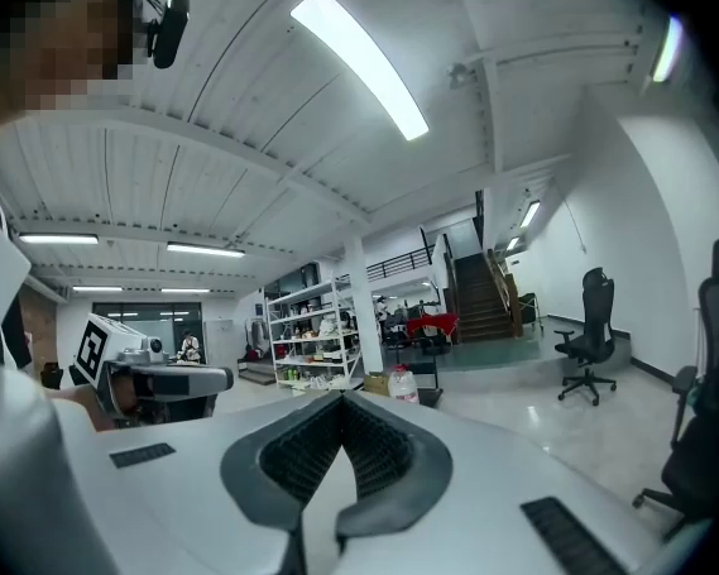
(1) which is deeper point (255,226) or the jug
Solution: point (255,226)
